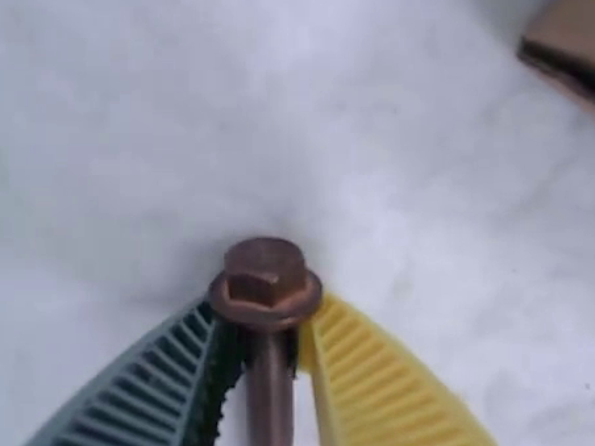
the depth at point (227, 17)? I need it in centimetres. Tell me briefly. Approximately 10cm.
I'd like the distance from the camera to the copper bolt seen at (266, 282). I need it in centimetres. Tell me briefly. 11cm, roughly.
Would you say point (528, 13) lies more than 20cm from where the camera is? no
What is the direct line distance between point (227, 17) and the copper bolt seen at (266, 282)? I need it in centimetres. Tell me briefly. Best guess: 5cm.
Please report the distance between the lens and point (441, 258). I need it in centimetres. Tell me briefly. 12cm.
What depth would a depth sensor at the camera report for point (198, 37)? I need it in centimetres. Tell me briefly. Roughly 10cm.
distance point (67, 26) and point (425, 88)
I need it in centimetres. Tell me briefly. approx 7cm
